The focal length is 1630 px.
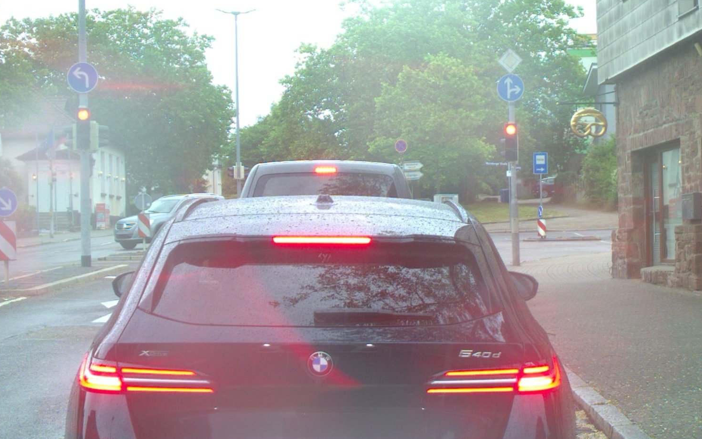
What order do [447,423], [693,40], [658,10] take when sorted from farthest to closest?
1. [658,10]
2. [693,40]
3. [447,423]

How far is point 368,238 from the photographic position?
530cm

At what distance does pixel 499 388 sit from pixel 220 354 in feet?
3.05

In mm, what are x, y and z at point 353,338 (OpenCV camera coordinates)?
(8, 385, 5317)

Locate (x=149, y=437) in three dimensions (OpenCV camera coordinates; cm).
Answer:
(-66, 71, 532)

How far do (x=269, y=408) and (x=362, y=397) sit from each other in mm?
311

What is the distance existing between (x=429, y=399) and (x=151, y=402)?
0.92 m

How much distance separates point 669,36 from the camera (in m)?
22.7

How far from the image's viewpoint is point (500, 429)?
5344mm

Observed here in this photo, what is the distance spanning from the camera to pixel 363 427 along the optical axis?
17.4 ft

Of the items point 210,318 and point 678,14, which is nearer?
point 210,318

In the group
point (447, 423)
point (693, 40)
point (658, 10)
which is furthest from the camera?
point (658, 10)

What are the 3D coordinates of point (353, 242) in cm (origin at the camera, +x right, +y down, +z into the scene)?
(1, 7, 531)

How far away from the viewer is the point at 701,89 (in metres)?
22.1

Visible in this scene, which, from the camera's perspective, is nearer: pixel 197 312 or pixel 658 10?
pixel 197 312

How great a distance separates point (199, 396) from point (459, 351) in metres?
0.87

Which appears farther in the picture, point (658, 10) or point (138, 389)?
point (658, 10)

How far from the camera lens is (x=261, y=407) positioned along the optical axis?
5324 millimetres

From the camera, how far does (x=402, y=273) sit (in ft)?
17.5

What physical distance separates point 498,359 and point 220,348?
3.03ft

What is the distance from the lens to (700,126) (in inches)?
873

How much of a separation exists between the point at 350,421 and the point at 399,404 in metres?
0.17

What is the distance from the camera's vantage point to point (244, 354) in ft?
17.5
